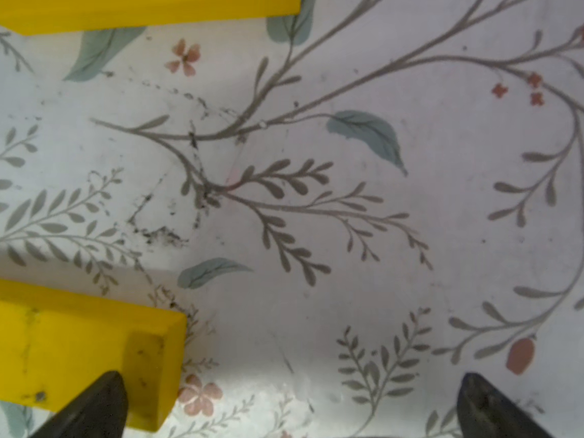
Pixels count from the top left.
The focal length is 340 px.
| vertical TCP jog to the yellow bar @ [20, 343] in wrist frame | 7 mm up |
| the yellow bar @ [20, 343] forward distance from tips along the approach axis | 10 mm |
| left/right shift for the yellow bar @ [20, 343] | 82 mm to the left |
